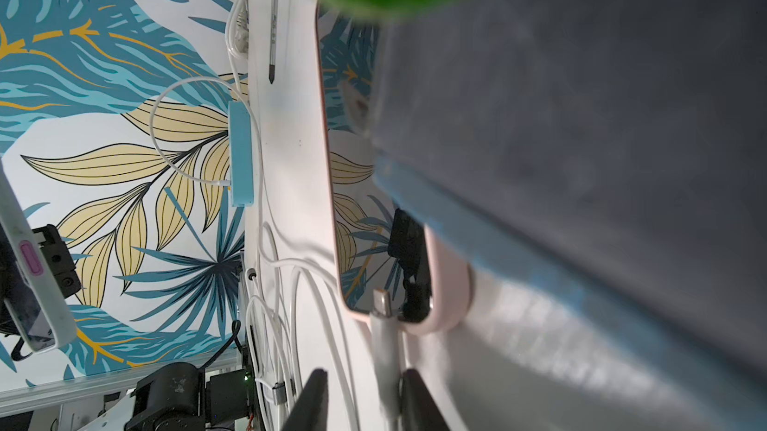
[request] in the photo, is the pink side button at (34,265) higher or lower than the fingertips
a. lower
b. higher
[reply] b
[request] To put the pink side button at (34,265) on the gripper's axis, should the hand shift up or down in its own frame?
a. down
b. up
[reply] a
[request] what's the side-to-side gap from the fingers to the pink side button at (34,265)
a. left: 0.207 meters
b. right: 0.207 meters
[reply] a
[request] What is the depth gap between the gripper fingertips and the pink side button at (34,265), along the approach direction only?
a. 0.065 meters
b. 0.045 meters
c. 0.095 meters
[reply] c
